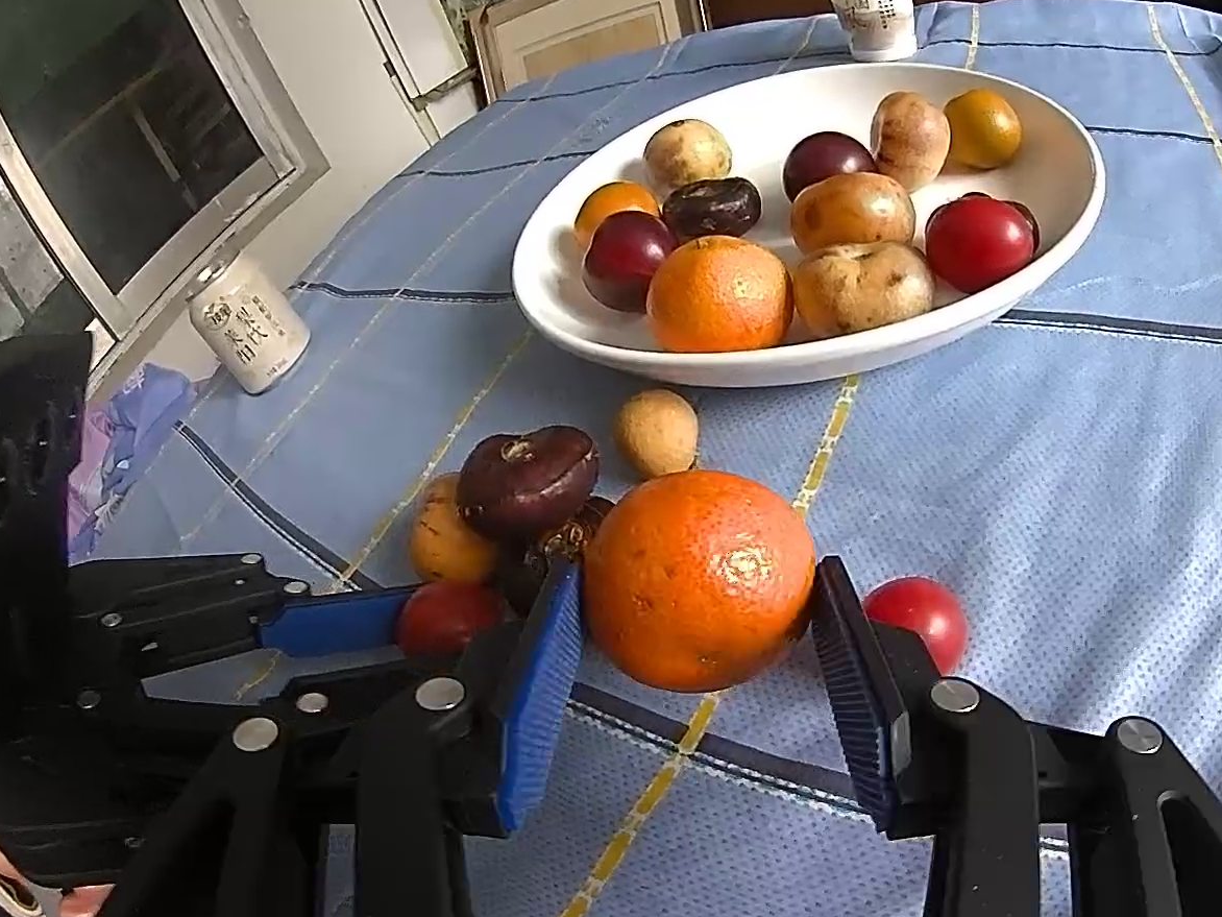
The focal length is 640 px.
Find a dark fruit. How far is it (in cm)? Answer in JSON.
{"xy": [630, 247], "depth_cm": 24.0}
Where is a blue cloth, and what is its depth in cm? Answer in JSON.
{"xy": [1220, 488], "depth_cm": 13.8}
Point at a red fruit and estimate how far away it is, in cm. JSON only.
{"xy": [919, 605], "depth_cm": 12.9}
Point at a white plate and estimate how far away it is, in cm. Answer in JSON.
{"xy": [762, 116], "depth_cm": 34.6}
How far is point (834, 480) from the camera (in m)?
0.19
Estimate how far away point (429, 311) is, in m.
0.36
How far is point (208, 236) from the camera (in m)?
1.07
